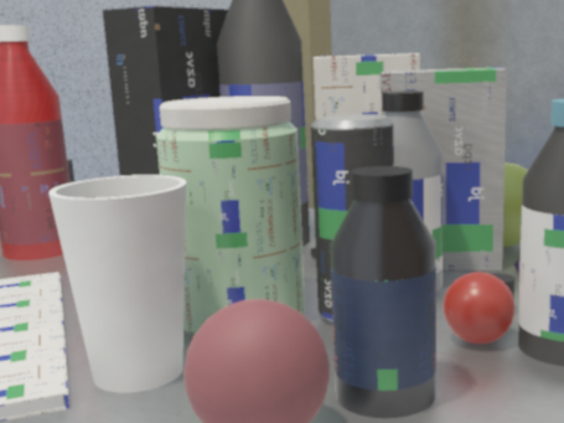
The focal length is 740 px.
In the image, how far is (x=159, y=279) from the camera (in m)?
0.394

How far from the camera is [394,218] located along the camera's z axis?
0.346 meters

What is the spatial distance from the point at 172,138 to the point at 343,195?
0.109 meters

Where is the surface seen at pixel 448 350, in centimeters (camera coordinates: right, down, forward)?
(9.9, 8.3, 43.4)

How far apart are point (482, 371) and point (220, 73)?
38.0cm

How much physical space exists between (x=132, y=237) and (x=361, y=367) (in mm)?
132

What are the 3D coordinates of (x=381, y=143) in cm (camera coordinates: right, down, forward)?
(6.1, -4.2, 45.5)

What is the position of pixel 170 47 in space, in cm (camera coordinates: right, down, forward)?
(-9.4, -13.8, 63.8)

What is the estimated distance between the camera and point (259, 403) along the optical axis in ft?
1.011

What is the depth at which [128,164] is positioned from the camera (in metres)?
0.671

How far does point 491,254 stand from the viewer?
580mm

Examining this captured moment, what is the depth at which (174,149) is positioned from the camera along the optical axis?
1.471ft

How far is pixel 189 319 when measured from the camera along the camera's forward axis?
471mm

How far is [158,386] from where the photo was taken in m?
0.409

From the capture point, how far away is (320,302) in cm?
49.0
